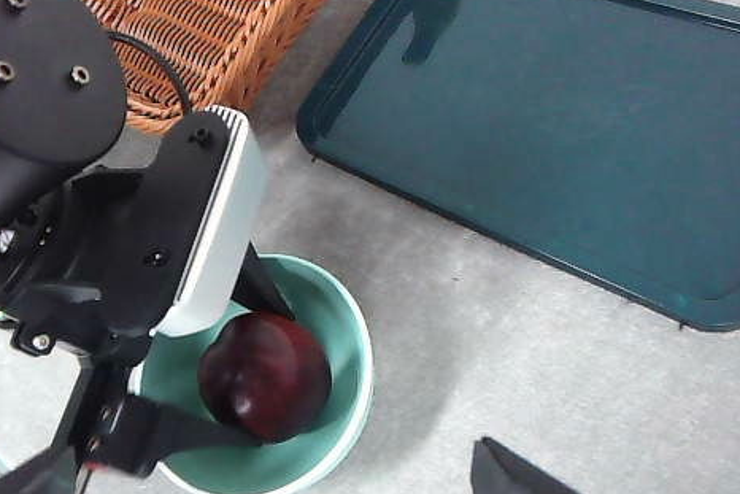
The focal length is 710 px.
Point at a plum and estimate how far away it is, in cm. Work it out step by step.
Pixel: (264, 375)
Edge pixels: (207, 348), (326, 403)
Size in the image = √((326 - 207)² + (403 - 348)²) = 131 px
Actual size ≈ 5.9 cm
Distance from the camera = focal length · actual size / size in the image = 710 · 5.9 / 131 = 32.0 cm
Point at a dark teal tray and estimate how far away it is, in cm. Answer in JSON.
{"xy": [561, 119], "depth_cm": 37.9}
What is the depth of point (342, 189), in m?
0.417
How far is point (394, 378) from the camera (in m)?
0.363
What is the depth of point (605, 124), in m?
0.369
